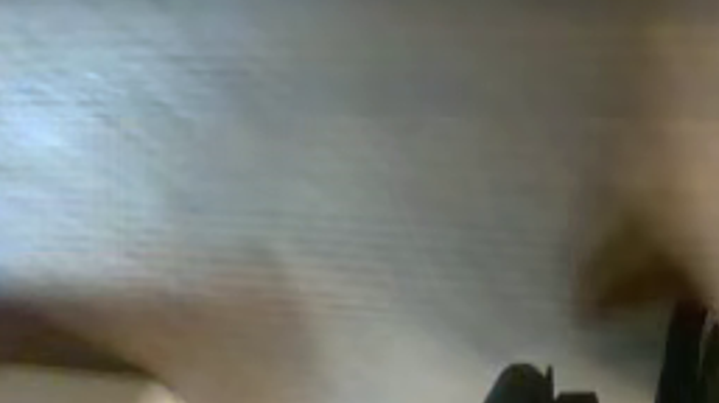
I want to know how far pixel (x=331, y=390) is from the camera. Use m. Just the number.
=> 0.121
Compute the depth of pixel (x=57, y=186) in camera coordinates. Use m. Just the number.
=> 0.117
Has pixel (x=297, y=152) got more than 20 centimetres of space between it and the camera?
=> no
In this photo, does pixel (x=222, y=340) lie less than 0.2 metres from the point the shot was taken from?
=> yes
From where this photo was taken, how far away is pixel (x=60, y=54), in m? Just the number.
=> 0.104
